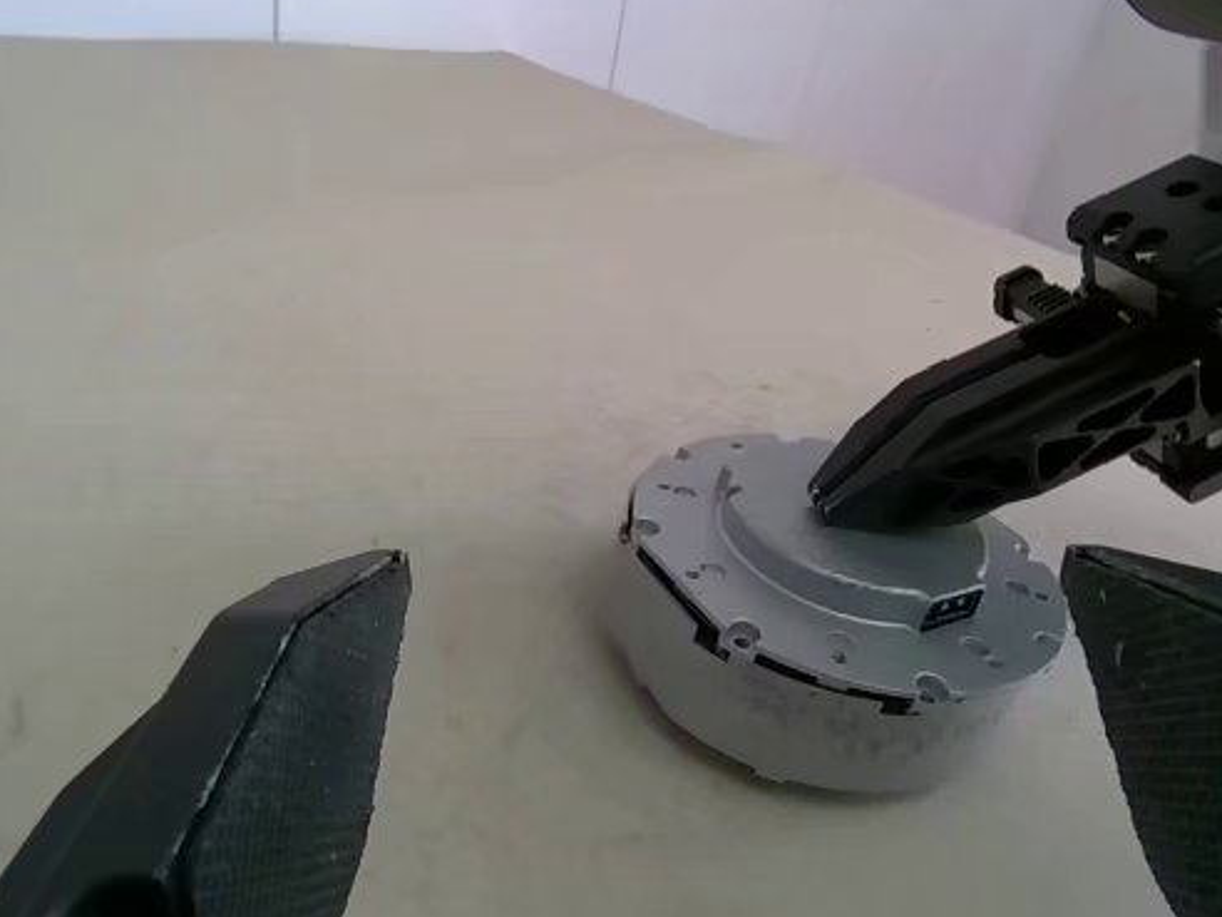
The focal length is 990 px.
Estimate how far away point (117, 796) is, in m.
0.06
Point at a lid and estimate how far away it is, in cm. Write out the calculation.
Location: (838, 565)
Edges: (638, 479), (1038, 667)
Apparent span = √((1038 - 638)² + (667 - 479)²) = 442 px
Physical span ≈ 9.0 cm
Distance from the camera = focal length × physical span / apparent span = 990 × 9.0 / 442 = 20.2 cm
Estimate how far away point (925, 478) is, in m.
0.19
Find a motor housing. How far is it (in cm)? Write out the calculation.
Location: (788, 724)
Edges: (622, 525), (1004, 710)
Apparent span = √((1004 - 622)² + (710 - 525)²) = 424 px
Physical span ≈ 8.3 cm
Distance from the camera = focal length × physical span / apparent span = 990 × 8.3 / 424 = 19.4 cm
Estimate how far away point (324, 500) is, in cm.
23.7
